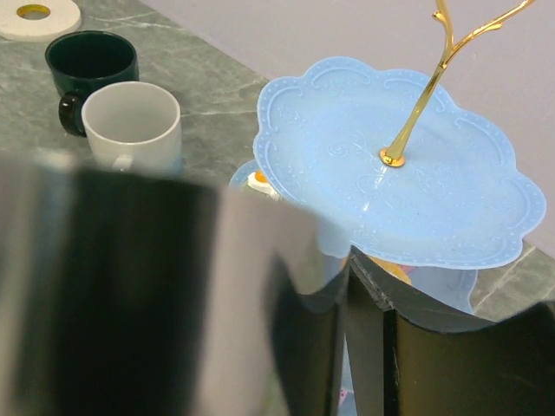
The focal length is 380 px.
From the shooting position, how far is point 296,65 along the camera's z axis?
526 millimetres

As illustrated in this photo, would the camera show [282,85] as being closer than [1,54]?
Yes

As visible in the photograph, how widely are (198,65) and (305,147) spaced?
421 mm

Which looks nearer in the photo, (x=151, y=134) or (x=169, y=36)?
(x=151, y=134)

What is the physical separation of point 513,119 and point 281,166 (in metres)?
0.342

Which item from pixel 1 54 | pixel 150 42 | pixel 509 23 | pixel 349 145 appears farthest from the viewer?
pixel 150 42

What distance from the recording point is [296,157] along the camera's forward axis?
0.194m

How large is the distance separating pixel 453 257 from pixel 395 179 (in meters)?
0.053

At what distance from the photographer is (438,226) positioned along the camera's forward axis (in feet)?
0.587

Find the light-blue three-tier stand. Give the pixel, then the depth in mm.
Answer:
[329,130], 211 mm

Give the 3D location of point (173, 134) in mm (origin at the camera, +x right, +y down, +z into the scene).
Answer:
(-98, -69, 357)

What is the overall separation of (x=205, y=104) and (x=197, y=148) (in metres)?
0.084

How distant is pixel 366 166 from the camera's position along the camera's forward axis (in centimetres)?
20.0

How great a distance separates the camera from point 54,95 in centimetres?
47.3

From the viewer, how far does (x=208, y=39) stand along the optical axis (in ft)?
1.946

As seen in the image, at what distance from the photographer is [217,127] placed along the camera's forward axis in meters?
0.488

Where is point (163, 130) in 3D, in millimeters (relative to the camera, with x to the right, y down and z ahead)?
(-121, -82, 401)

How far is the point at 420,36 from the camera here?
41.0 cm
